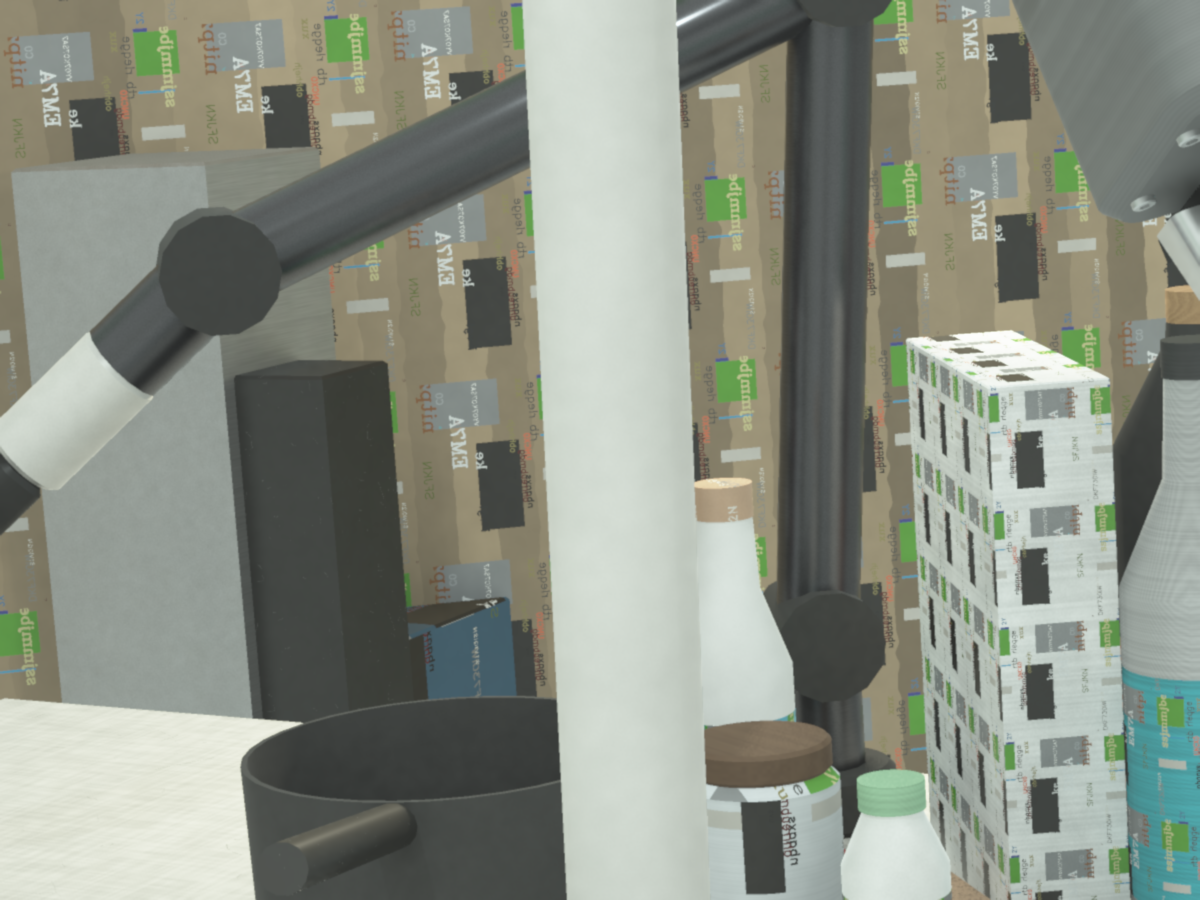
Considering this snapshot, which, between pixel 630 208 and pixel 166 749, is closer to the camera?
pixel 630 208

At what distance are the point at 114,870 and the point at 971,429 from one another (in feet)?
1.942

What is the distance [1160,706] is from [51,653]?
2.569 metres

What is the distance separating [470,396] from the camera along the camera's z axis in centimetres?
379.4

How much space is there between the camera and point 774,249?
12.612ft

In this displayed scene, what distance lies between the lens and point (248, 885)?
163.9 cm

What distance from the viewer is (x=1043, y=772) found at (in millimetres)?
1378

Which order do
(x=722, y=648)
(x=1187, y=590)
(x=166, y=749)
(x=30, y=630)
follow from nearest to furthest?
1. (x=1187, y=590)
2. (x=722, y=648)
3. (x=166, y=749)
4. (x=30, y=630)

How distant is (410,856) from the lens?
4.468 ft

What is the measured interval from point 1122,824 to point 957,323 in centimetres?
255.4

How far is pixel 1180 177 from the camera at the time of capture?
1.890 ft

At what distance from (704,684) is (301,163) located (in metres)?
2.125

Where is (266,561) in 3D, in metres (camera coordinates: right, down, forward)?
(-0.384, 0.128, 3.409)

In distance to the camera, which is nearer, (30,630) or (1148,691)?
(1148,691)

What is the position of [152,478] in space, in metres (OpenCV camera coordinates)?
(-0.521, 0.033, 3.447)

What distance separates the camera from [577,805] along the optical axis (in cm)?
102.4

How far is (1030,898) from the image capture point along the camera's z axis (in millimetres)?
1387
